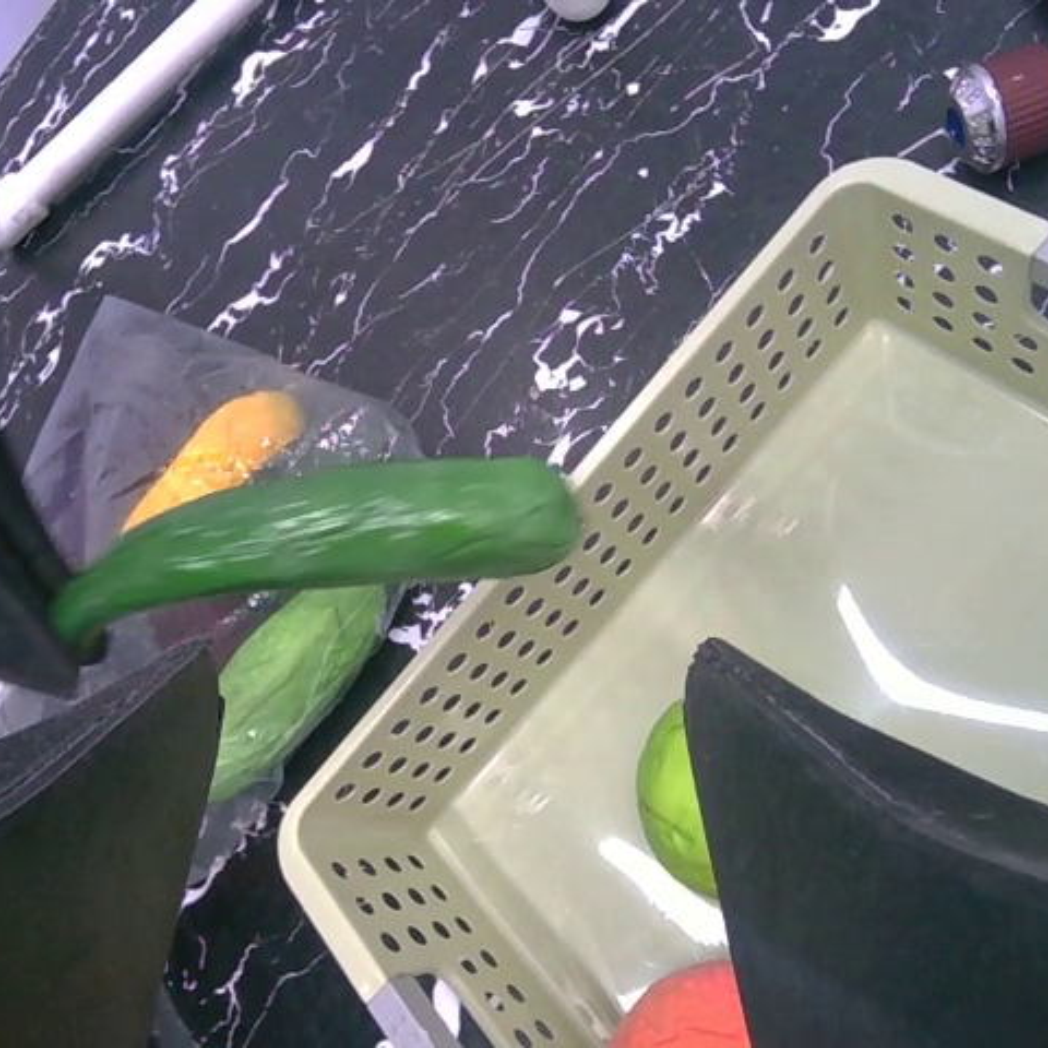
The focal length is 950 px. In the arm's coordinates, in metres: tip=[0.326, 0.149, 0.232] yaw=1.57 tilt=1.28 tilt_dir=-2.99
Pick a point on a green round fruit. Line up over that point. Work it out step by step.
Green round fruit: pixel (662, 776)
Spot straight below the gripper: (729, 785)
Gap right in the image ≈ -0.008 m
Gap up in the image ≈ -0.002 m
Image right, in the arm's axes = (cos(yaw), sin(yaw)) = (cos(1.57), sin(1.57)) = (0.001, 1.000)
Image up, in the arm's axes = (-sin(yaw), cos(yaw)) = (-1.000, 0.001)
Move = gap right × image right + gap up × image up = -0.008 × (0.001, 1.000) + (-0.002) × (-1.000, 0.001) = (0.002, -0.008) m
New position = tip + move = (0.326, 0.149) + (0.002, -0.008) = (0.328, 0.141) m
Length of the move = √(0.002² + (-0.008)²) = 0.008 m
Lined up already (within 0.02 m)? 0.008 < 0.02, so yes
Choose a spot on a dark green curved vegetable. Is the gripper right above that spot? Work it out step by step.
Dark green curved vegetable: pixel (444, 518)
Spot straight below the gripper: (729, 785)
Gap right in the image ≈ -0.027 m
Gap up in the image ≈ 0.047 m
Image right, in the arm's axes = (cos(yaw), sin(yaw)) = (cos(1.57), sin(1.57)) = (0.001, 1.000)
Image up, in the arm's axes = (-sin(yaw), cos(yaw)) = (-1.000, 0.001)
Move = gap right × image right + gap up × image up = -0.027 × (0.001, 1.000) + 0.047 × (-1.000, 0.001) = (-0.047, -0.027) m
New position = tip + move = (0.326, 0.149) + (-0.047, -0.027) = (0.279, 0.122) m
Length of the move = √((-0.047)² + (-0.027)²) = 0.054 m
Lined up (within 0.02 m)? 0.054 ≥ 0.02, so no
